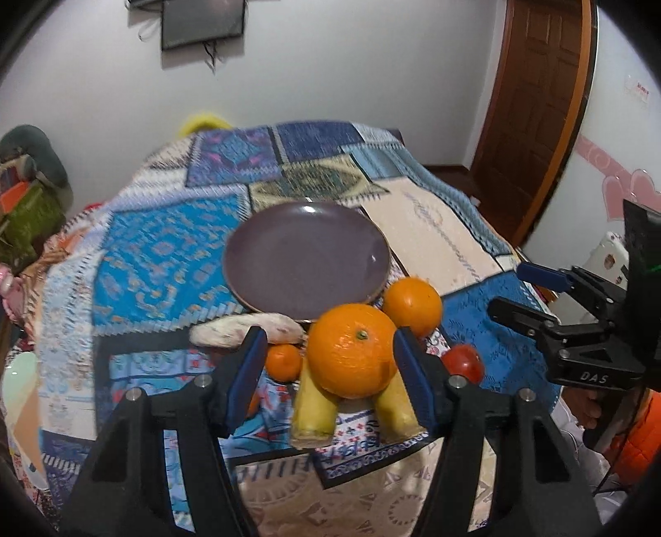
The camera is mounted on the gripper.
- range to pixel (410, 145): 1678 mm
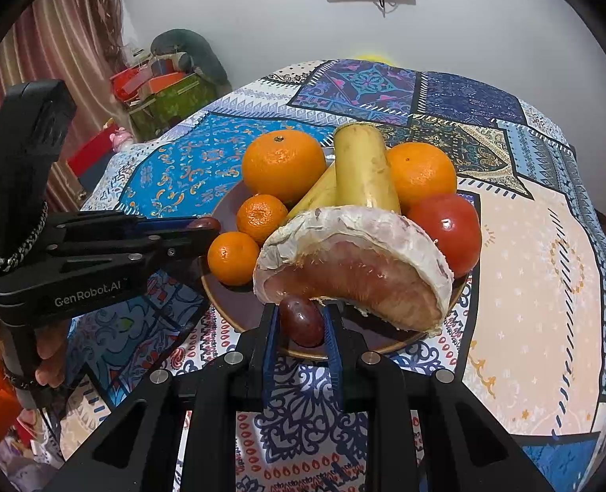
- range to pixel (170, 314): 158 mm
